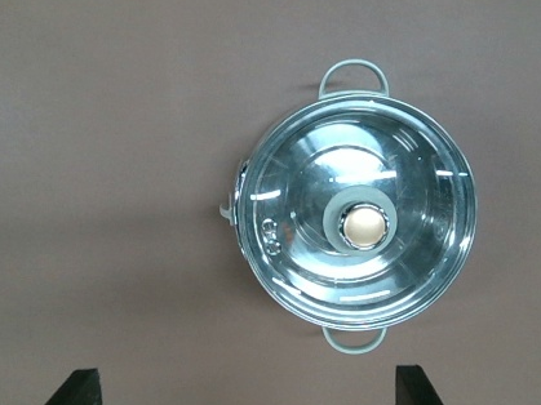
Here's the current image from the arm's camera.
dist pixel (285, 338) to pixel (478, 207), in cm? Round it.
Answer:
Straight line: 30 cm.
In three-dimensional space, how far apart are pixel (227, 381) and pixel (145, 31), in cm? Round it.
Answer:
The distance is about 46 cm.
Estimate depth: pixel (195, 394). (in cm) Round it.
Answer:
67 cm or so.
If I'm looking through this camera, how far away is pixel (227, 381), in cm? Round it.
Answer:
The camera is 67 cm from pixel (227, 381).
